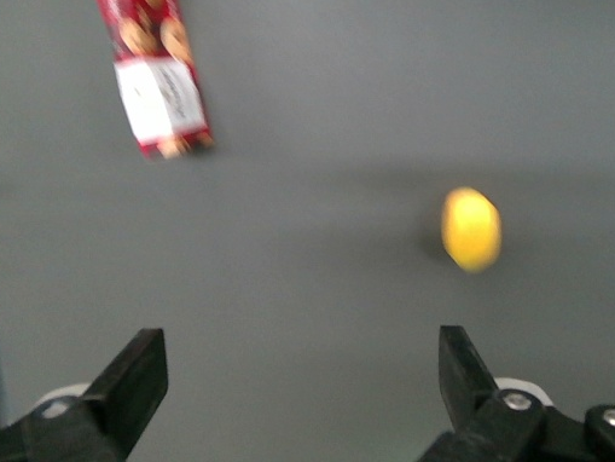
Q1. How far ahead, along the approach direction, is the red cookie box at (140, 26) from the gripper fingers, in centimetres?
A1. 33.0

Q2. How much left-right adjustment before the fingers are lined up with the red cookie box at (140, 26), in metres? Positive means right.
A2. -0.177

